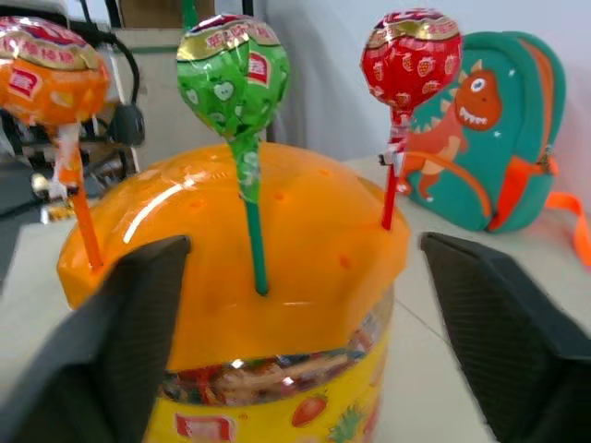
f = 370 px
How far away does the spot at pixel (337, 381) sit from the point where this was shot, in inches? 5
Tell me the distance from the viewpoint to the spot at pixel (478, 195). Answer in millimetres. 475
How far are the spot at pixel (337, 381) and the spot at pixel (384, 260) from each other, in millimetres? 49
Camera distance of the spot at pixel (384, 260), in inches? 5
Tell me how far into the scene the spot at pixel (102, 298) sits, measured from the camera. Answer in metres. 0.07
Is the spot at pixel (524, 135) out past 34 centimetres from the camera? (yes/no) yes
